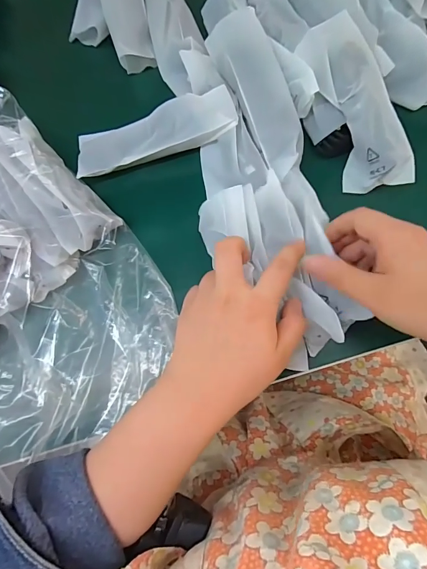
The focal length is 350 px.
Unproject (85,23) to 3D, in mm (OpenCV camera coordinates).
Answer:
(-128, -260, 350)

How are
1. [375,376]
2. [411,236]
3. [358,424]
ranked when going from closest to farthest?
[411,236]
[358,424]
[375,376]

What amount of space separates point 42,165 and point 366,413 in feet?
1.406

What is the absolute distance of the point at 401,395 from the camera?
437 millimetres

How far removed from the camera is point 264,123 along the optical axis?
0.305 meters

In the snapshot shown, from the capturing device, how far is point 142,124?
1.055 feet

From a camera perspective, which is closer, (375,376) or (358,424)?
(358,424)

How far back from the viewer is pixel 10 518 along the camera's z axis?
7.82 inches

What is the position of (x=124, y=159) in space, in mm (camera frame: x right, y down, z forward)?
(-83, -117, 325)

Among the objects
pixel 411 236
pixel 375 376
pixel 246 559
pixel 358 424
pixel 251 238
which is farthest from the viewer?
pixel 375 376

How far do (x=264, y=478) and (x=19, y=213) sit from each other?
29.0cm

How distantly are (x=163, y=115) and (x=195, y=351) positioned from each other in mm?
217

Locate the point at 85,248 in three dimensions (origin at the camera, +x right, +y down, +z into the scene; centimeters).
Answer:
(-11.3, -3.2, 31.0)

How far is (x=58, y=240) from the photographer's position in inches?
11.90

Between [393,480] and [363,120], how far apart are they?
0.880ft

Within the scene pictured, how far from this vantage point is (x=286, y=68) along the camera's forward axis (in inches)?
12.18

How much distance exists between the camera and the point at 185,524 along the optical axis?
237 millimetres

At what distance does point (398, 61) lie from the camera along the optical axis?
1.047 feet

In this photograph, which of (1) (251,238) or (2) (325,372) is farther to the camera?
(2) (325,372)

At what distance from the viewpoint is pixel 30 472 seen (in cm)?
24.3

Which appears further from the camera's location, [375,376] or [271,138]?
[375,376]

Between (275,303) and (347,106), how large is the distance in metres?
0.189

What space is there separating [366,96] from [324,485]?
295 mm
